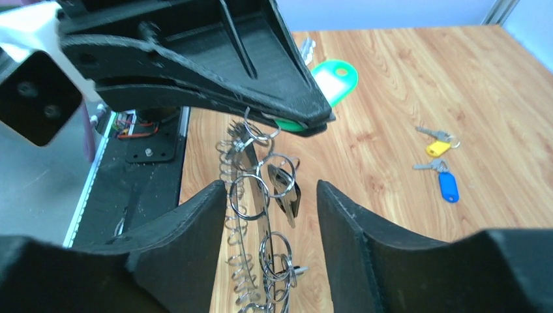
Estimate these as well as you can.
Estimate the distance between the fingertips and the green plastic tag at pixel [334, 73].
about 2.7 in
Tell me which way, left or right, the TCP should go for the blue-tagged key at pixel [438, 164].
right
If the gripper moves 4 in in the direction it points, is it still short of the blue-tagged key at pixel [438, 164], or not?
yes
